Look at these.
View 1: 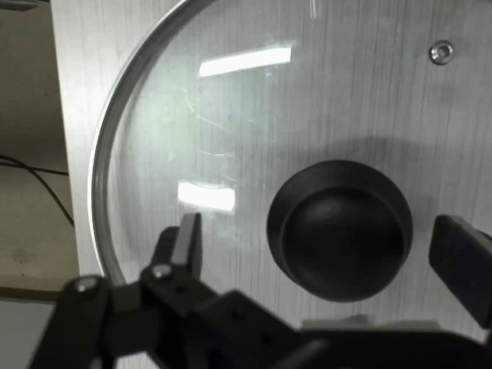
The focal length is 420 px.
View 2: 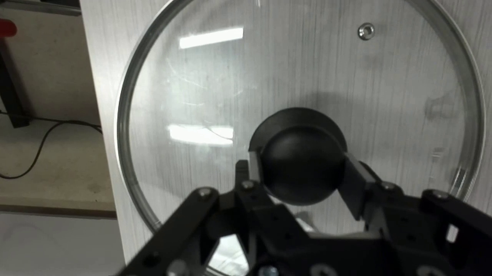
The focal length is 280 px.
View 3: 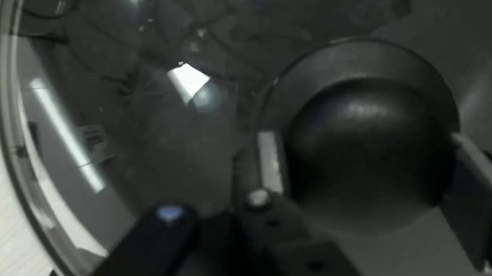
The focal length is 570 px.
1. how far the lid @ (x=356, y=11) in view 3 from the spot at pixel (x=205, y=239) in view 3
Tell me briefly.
10.3 cm
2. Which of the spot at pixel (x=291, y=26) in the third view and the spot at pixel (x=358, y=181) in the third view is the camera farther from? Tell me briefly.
It would be the spot at pixel (x=291, y=26) in the third view.
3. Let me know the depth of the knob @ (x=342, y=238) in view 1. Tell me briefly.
I'd estimate 15.1 cm.
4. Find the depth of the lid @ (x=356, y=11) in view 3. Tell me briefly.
About 18.7 cm from the camera.
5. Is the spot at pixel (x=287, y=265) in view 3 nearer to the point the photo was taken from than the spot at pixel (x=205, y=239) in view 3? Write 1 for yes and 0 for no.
1
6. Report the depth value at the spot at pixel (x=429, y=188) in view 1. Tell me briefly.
Depth: 20.4 cm.
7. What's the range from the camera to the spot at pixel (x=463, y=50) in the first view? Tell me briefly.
Around 18.5 cm.
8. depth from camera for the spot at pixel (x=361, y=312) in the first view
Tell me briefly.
That's 22.8 cm.
